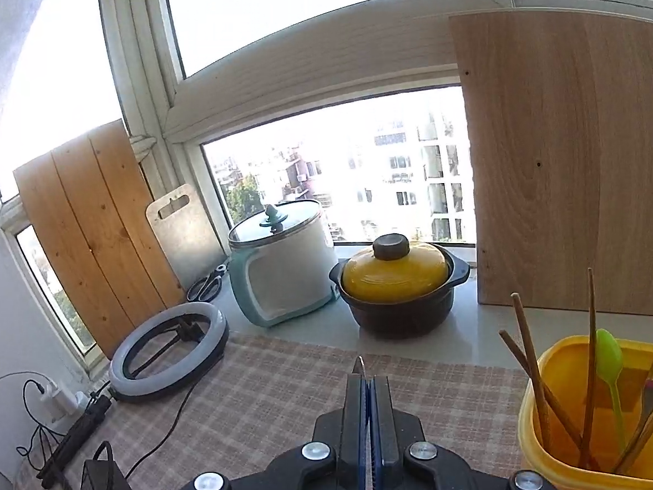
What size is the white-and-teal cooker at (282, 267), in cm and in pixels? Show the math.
Real span: about 19.5 cm
Opposite edges: (268, 202), (294, 318)
Apparent span = sqrt((294 - 268)^2 + (318 - 202)^2) = 119 px
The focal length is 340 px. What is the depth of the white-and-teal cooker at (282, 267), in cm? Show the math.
Distance from the camera = focal length * real span / apparent span = 340 * 19.5 / 119 = 55.7 cm
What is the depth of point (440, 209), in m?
0.594
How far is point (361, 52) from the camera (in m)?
0.408
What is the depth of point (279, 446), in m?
0.356
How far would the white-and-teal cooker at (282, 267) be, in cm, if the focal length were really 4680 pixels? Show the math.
Distance from the camera = focal length * real span / apparent span = 4680 * 19.5 / 119 = 766.9 cm
